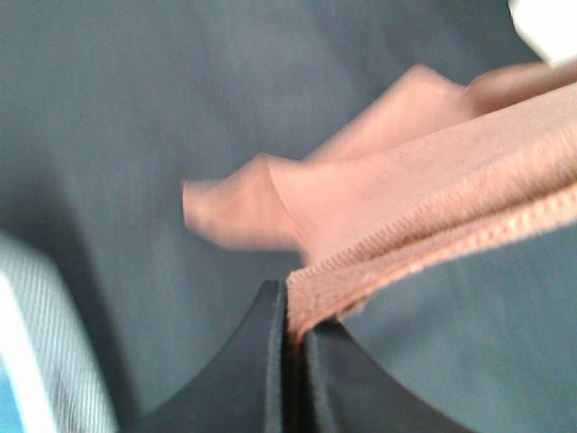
[request] How far is point [151, 166] located from point [546, 359] (mm)? Format: JSON
[reply] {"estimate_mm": 473}
[request] I'd like the distance from the camera to point [546, 359]. (in mm) Format: JSON
[reply] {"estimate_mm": 461}
[request] What is the depth value of point [277, 336] (mm)? Format: JSON
[reply] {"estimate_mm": 89}
[request] Camera-to-point [462, 280] range (mm)? Format: JSON
[reply] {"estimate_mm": 484}
[request] How far off is point [108, 166] from whoever took this picture (mm)? Format: JSON
[reply] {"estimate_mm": 518}
[request] Determine whether point [151, 166] is positioned at a distance of less than 1000 mm from the camera. Format: JSON
[reply] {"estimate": true}
[request] Could you estimate how far point [225, 124] is from the camera (mm)? Format: JSON
[reply] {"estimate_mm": 538}
[request] does point [75, 32] sit further than 400 mm away from the lens
Format: JSON
[reply] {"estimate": true}
